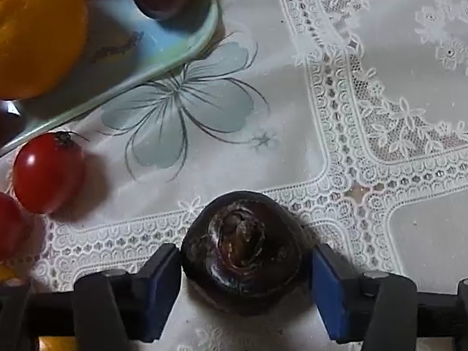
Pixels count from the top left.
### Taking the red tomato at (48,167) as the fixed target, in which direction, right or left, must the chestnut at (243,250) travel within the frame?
left

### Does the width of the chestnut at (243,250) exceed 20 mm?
Yes

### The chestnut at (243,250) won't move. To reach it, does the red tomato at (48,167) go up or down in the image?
down

